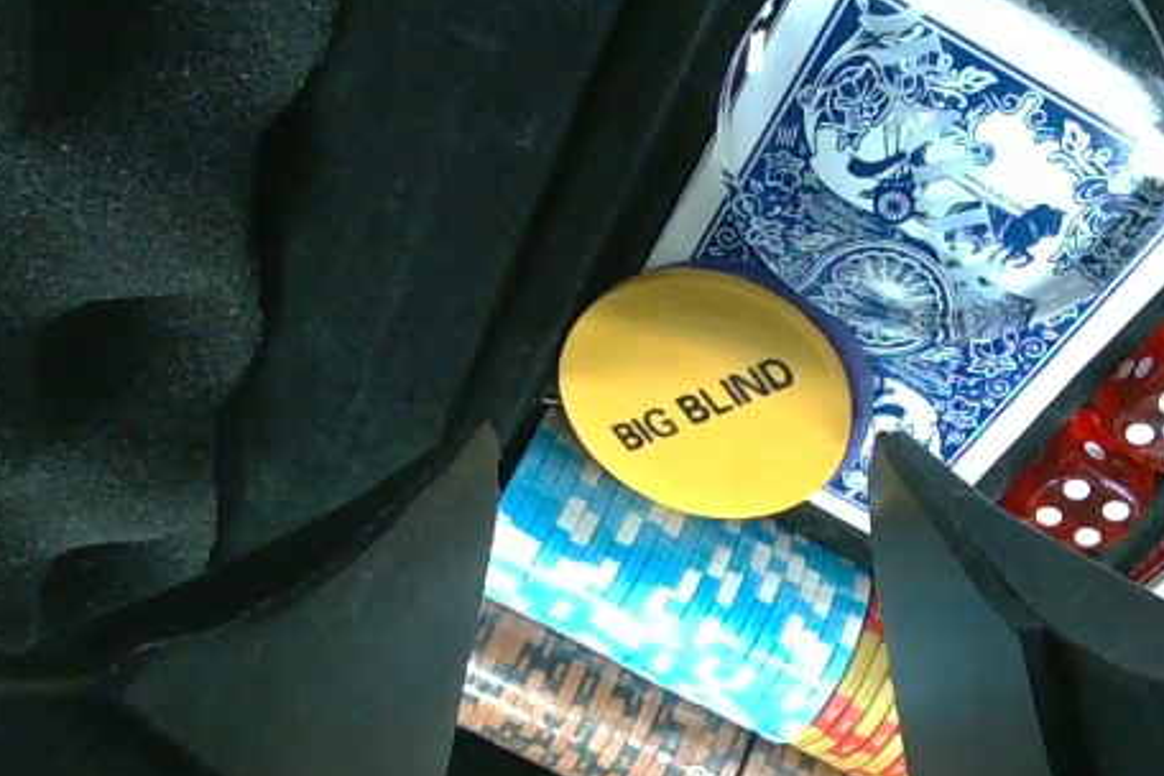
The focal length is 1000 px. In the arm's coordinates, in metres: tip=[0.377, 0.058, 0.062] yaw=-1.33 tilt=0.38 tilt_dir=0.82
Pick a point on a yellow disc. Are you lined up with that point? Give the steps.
Yellow disc: pixel (705, 391)
Going straight down, the gripper lands at: (701, 412)
Gap right in the image ≈ 0.001 m
Gap up in the image ≈ 0.004 m
Image right, in the arm's axes = (cos(yaw), sin(yaw)) = (cos(-1.33), sin(-1.33)) = (0.238, -0.971)
Image up, in the arm's axes = (-sin(yaw), cos(yaw)) = (0.971, 0.238)
Move = gap right * image right + gap up * image up = 0.001 * (0.238, -0.971) + 0.004 * (0.971, 0.238) = (0.004, 0.000) m
Goal = tip + move = (0.377, 0.058) + (0.004, 0.000) = (0.381, 0.058) m
Length of the move = sqrt(0.004^2 + 0.000^2) = 0.004 m
Lined up (within 0.02 m)? 0.004 < 0.02, so yes
